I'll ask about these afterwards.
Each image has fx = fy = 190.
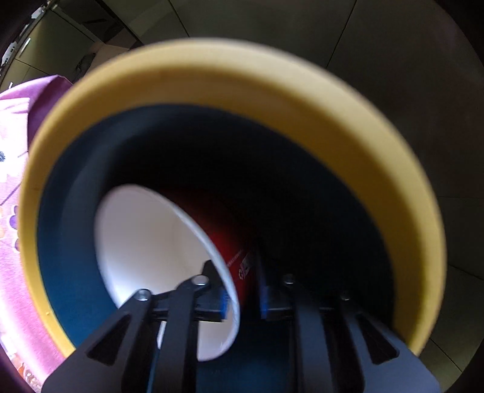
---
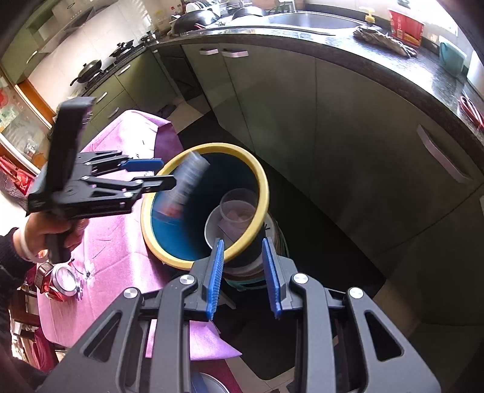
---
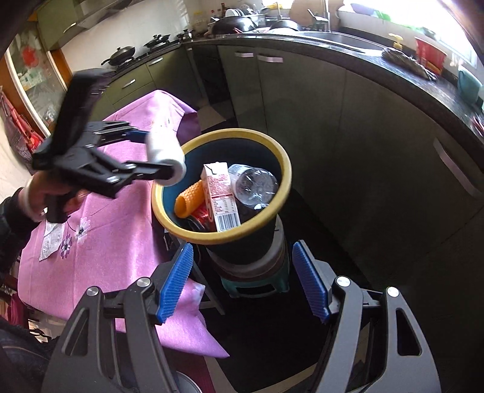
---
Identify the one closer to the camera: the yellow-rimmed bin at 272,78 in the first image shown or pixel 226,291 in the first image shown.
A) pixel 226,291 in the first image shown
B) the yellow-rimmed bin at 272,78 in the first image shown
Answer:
B
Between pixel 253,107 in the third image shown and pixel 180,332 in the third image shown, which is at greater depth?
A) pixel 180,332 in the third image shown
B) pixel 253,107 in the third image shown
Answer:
B
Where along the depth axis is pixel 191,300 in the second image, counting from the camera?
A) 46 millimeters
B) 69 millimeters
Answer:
B
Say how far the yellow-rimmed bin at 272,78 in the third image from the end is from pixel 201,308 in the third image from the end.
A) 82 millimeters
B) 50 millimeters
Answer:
A
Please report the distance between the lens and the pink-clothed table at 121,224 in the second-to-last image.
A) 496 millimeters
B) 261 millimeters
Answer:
B
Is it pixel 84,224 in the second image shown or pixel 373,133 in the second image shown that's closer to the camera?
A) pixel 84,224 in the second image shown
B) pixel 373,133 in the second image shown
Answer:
A
